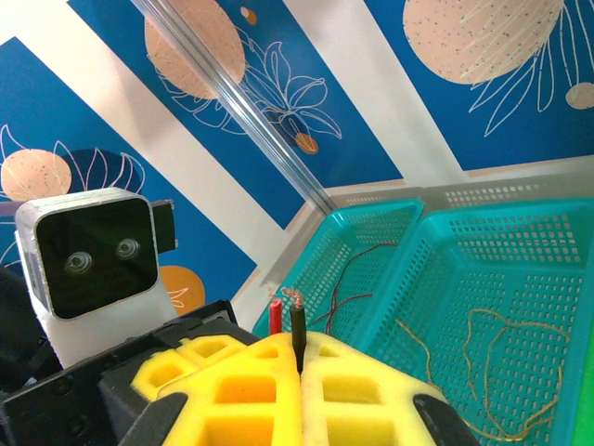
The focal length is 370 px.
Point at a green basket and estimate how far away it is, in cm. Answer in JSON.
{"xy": [516, 260], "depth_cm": 55.6}
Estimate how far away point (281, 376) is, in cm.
7.0
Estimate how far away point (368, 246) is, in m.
0.84
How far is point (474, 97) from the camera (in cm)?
49.5
